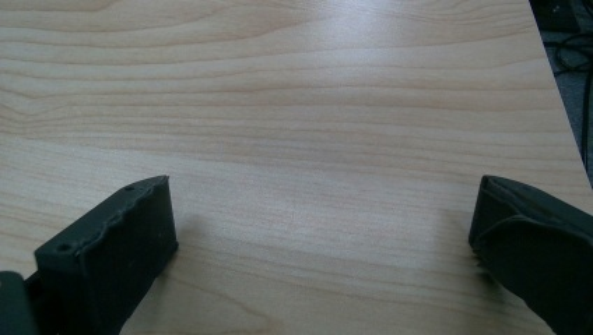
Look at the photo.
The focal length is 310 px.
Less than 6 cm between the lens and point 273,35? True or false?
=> False
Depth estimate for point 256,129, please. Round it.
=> Looks like 13 cm.
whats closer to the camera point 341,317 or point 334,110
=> The nearer one is point 341,317.
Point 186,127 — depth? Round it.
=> 13 cm from the camera.
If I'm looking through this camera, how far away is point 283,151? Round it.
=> 13 cm from the camera.
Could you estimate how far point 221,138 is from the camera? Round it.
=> Looks like 13 cm.
